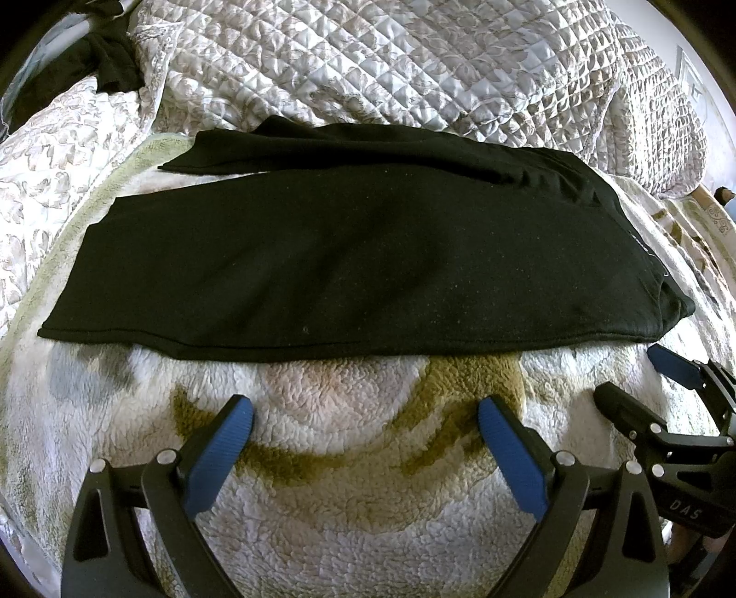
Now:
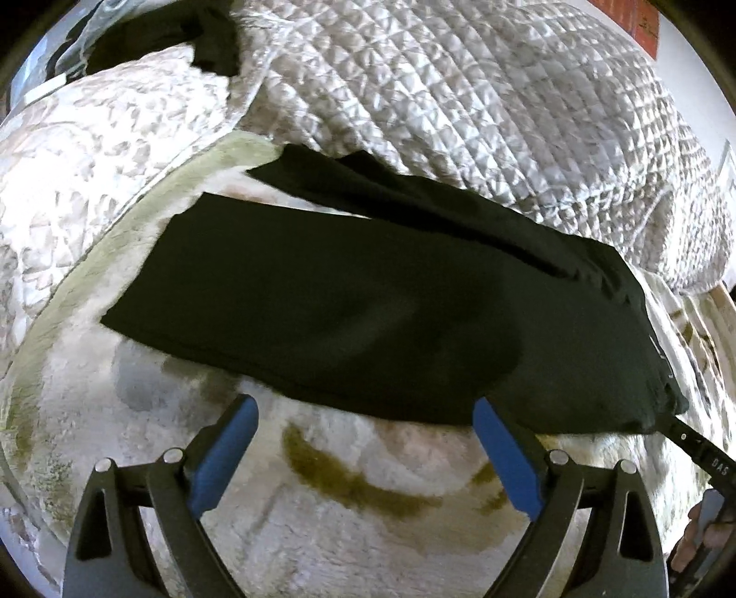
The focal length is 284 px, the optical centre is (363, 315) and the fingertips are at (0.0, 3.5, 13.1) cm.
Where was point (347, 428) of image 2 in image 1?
[228, 380]
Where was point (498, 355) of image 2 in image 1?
[419, 268]
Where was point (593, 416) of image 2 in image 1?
[566, 324]
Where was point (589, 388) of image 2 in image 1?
[557, 291]
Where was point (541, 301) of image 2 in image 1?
[475, 206]
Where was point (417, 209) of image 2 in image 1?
[325, 148]
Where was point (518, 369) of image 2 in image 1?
[446, 279]
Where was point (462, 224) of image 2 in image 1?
[376, 151]
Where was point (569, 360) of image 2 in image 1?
[521, 263]
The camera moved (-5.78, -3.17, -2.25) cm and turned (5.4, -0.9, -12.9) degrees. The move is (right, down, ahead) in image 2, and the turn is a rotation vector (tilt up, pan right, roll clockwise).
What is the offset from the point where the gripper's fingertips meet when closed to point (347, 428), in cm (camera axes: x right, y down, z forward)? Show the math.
In image 1: (228, 380)
Lens distortion: too large to triangulate
Depth by eye ≈ 13.7 cm
Right of the camera ≈ -0.8 cm
Down from the camera ≈ 5.8 cm
From the fingertips = (right, down, depth) − fingertips = (-0.8, 5.8, 13.7) − (0.0, 3.5, 13.1) = (-0.8, 2.3, 0.6) cm
Is that point where the fingertips would close? no
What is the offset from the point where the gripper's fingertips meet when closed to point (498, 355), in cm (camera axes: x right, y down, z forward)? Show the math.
In image 1: (419, 268)
Lens distortion: too large to triangulate
Depth by eye ≈ 17.1 cm
Right of the camera ≈ 9.0 cm
Down from the camera ≈ 2.6 cm
From the fingertips = (right, down, depth) − fingertips = (9.0, 2.6, 17.1) − (0.0, 3.5, 13.1) = (9.0, -0.9, 4.0) cm
Is that point where the fingertips would close? no
